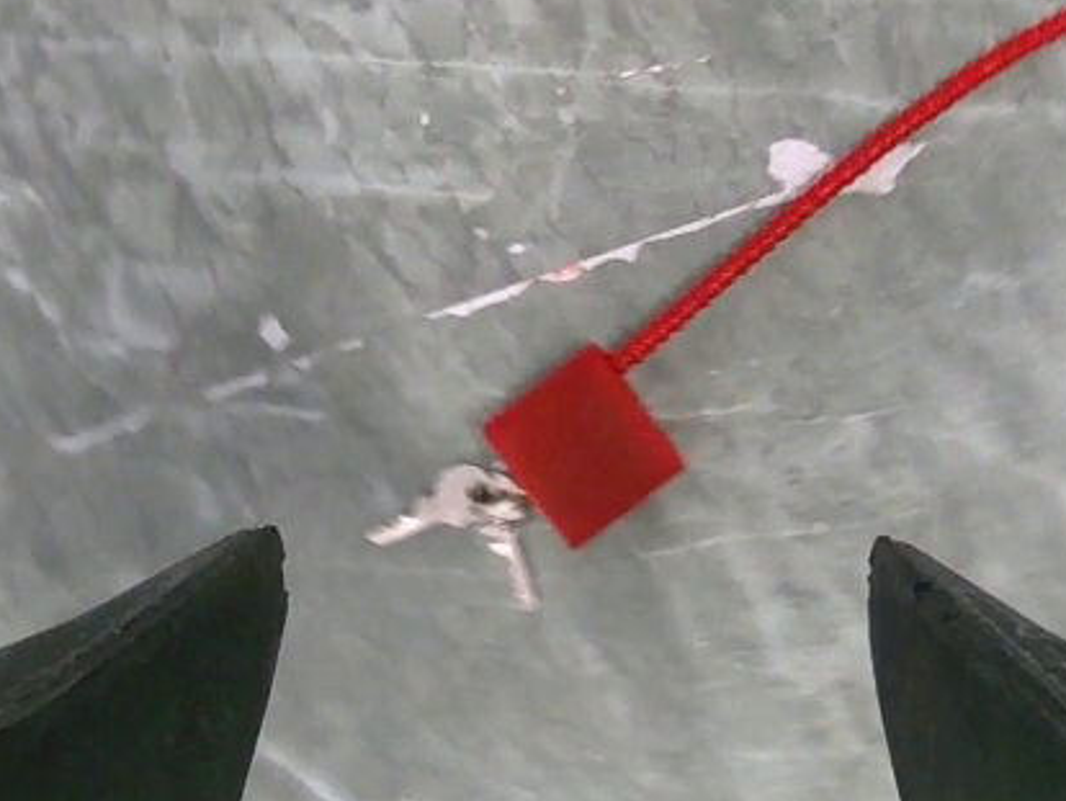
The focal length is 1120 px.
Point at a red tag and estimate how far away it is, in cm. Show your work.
Pixel: (585, 449)
Endpoints: (536, 385), (629, 509)
Span in the image = sqrt((629 - 536)**2 + (509 - 385)**2) = 155 px
Physical span ~ 3.4 cm
Distance from the camera = focal length * physical span / span in the image = 1120 * 3.4 / 155 = 24.6 cm
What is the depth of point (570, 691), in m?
0.256
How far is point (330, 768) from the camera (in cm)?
26.3
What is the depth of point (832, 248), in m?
0.245
